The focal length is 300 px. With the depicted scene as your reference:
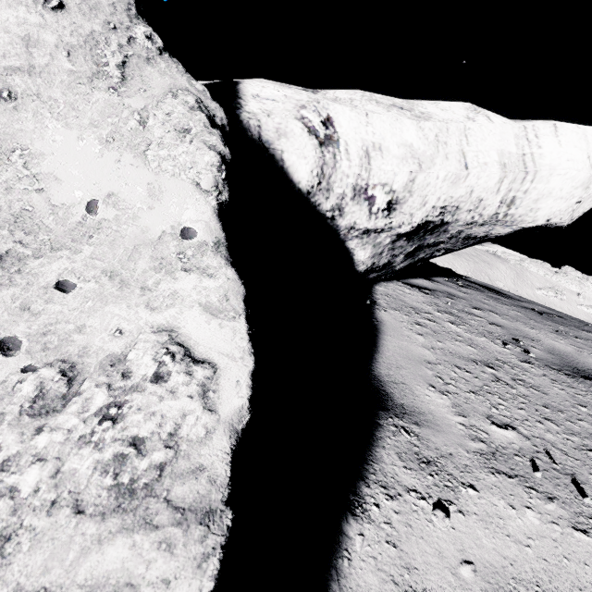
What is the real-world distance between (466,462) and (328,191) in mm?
2275

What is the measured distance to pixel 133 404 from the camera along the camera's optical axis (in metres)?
0.83

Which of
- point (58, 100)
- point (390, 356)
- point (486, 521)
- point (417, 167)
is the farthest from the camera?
point (417, 167)

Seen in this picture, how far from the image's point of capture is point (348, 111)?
9.05 ft

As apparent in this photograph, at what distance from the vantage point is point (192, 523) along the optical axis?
68 cm

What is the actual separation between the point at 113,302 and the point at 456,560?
166 centimetres

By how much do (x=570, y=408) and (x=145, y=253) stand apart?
3.10 meters

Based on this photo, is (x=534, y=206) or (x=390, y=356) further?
(x=534, y=206)

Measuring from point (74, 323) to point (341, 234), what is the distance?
2.52 m

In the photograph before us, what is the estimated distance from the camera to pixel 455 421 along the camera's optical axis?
1.84 metres

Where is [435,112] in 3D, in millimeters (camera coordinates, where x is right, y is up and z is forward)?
(1476, 1947, 3139)

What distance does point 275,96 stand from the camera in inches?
106

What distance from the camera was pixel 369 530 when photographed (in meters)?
1.22

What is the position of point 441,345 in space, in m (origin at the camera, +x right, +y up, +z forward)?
(1.39, -0.47, 2.83)

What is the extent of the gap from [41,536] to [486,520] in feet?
5.22

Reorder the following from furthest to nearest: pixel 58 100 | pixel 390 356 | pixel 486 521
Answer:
pixel 390 356
pixel 58 100
pixel 486 521

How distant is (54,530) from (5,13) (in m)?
1.97

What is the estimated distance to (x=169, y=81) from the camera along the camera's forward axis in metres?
1.59

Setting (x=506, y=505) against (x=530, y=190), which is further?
(x=530, y=190)

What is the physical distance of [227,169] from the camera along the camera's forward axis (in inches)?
60.2

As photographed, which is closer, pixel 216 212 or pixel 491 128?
pixel 216 212

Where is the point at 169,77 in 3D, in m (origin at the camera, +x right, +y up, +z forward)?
(-0.69, 1.19, 1.61)

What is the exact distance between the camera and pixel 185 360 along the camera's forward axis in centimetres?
98
